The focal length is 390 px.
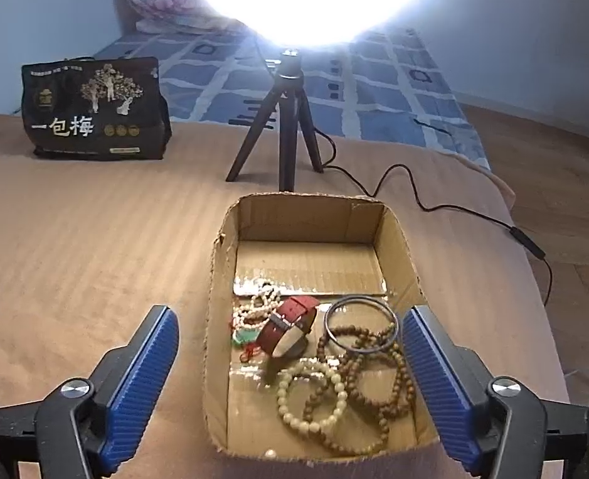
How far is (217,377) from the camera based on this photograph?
0.279 meters

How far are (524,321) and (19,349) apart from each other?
540mm

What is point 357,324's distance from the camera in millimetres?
363

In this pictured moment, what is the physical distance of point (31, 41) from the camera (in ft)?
2.183

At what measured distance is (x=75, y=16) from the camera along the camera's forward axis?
2.614 ft

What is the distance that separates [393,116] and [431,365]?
705 millimetres

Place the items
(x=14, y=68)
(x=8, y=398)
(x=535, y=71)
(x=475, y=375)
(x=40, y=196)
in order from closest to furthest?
1. (x=475, y=375)
2. (x=8, y=398)
3. (x=40, y=196)
4. (x=14, y=68)
5. (x=535, y=71)

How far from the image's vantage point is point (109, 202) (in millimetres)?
465

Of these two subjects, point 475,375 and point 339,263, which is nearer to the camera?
point 475,375

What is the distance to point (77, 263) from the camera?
38.8 centimetres

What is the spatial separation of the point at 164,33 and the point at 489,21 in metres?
1.319

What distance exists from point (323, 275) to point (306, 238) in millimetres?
53

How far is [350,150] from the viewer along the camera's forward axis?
58.7 cm

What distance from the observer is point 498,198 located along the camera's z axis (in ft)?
1.785

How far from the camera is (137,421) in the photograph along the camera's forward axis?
81mm

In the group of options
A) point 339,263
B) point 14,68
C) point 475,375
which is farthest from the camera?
point 14,68

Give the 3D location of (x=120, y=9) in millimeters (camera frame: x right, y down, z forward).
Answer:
(-561, -726, 985)

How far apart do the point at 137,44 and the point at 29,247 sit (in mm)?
834

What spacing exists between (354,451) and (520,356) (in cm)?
21.2

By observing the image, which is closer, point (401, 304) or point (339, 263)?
point (401, 304)

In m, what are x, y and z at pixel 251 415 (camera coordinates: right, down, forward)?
(-0.034, 0.143, 0.289)

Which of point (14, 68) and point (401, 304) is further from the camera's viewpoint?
point (14, 68)

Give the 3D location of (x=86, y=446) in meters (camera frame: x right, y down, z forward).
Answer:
(-0.044, 0.045, 0.065)
